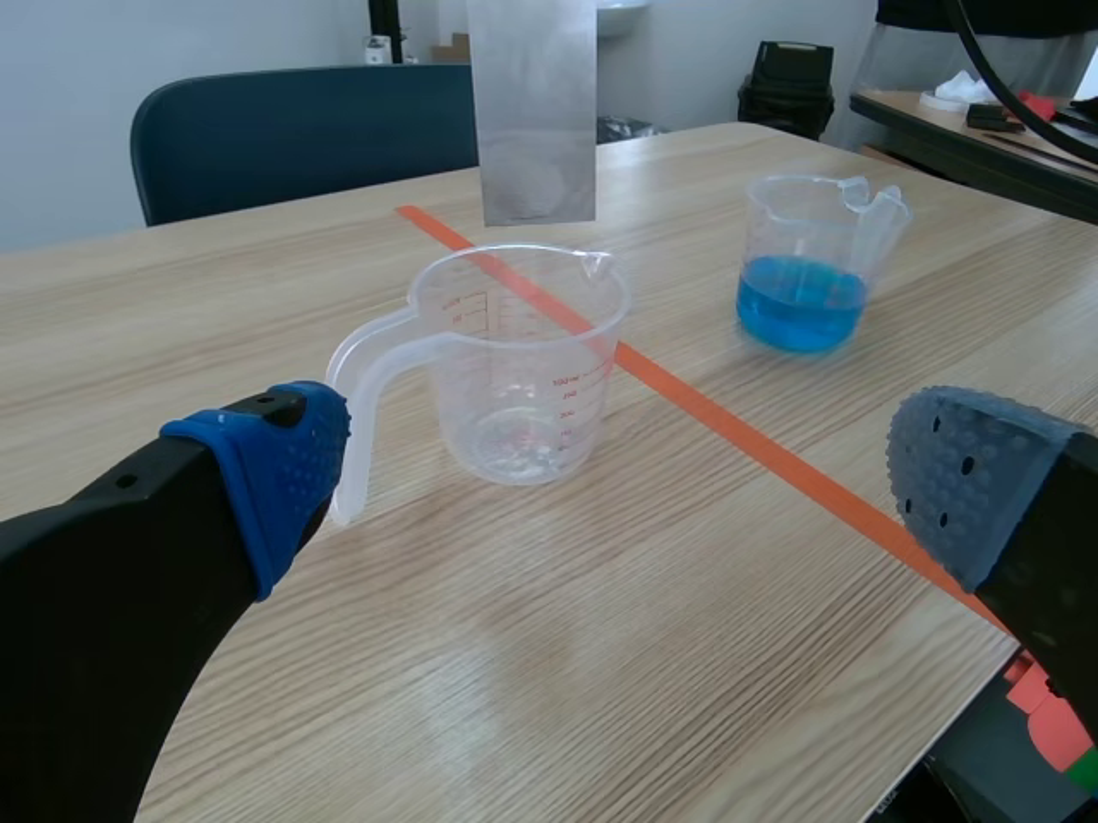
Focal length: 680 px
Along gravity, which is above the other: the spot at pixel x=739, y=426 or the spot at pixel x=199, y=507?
The spot at pixel x=199, y=507 is higher.
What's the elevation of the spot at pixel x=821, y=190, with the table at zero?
Its height is 81 mm.
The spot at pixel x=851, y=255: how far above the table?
Its height is 67 mm.
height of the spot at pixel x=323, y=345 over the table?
Its height is 0 mm.
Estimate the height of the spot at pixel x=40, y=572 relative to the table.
It's 172 mm up.
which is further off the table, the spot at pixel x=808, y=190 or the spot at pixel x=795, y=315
It's the spot at pixel x=808, y=190.
